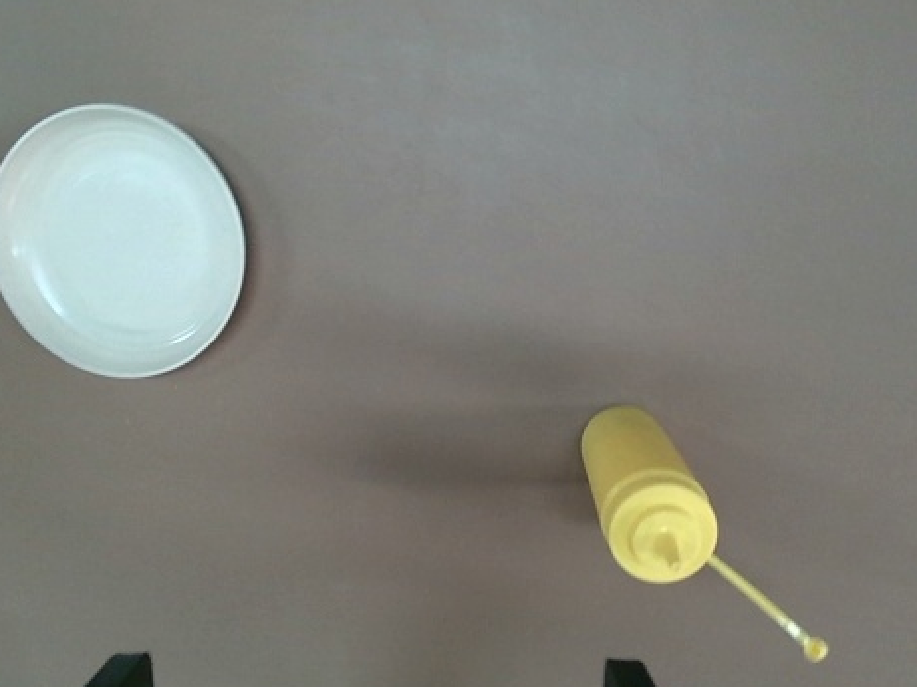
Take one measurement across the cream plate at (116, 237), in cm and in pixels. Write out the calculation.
Real size ~ 20.0 cm
Edges: (116, 106), (116, 376)
Size in pixels = 376 - 106 = 270 px
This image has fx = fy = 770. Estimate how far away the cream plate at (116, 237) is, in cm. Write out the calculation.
Distance = focal length * real size / size in pixels = 770 * 20.0 / 270 = 57.0 cm
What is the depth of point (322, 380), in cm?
60.6
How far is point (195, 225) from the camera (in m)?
0.577
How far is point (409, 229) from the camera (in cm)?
57.0
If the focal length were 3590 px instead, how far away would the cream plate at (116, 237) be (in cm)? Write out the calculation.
Distance = focal length * real size / size in pixels = 3590 * 20.0 / 270 = 265.9 cm
